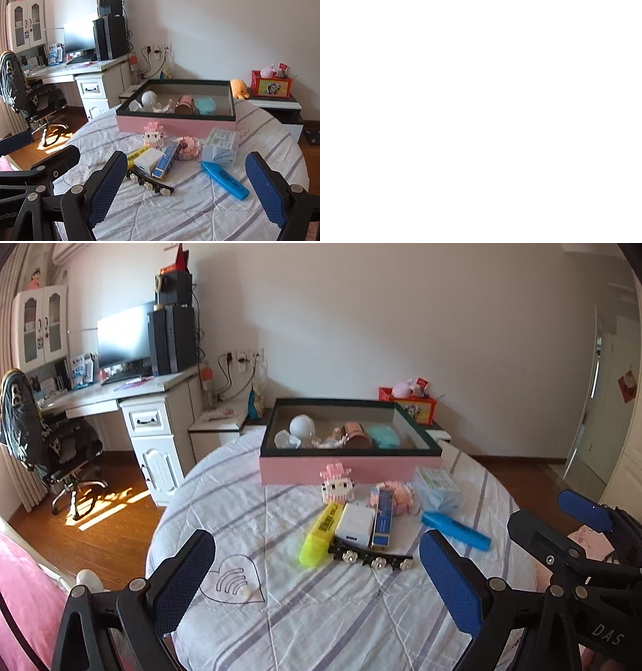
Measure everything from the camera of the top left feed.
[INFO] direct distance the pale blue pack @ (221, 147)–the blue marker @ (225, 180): 56 mm.
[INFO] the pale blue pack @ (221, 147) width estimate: 56 mm.
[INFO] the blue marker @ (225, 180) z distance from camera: 254 mm.
